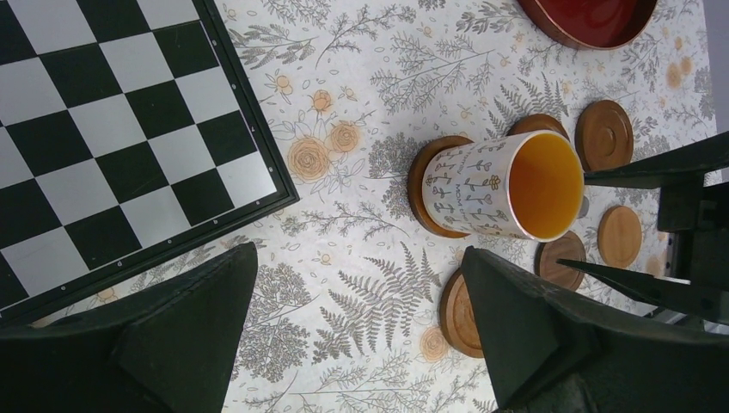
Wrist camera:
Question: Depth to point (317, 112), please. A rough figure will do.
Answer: approx. 34 cm

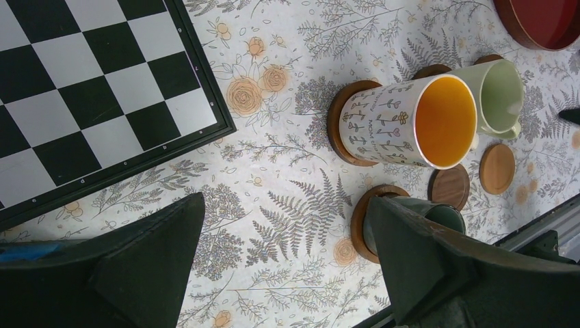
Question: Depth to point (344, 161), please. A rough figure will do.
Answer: approx. 38 cm

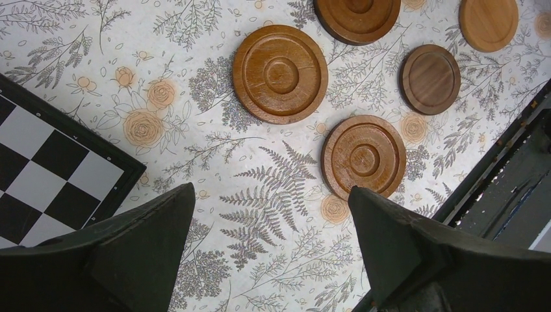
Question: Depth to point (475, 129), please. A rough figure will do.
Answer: approx. 38 cm

